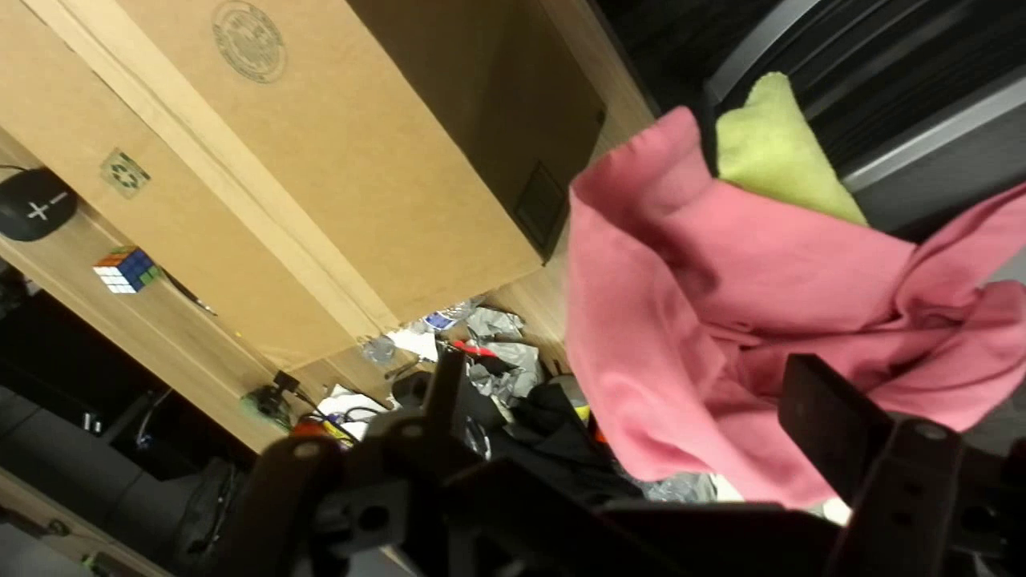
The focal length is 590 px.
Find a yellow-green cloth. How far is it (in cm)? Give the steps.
Position in the image: (771, 161)
Edge pixels: (745, 189), (820, 147)
Size in the image = sqrt((820 - 745)^2 + (189 - 147)^2) = 86 px
Real size: about 3.3 cm
Distance from the camera = focal length * real size / size in the image = 590 * 3.3 / 86 = 22.6 cm
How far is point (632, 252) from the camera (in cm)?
22.1
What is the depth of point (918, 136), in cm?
22.3
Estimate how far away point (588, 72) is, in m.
0.58
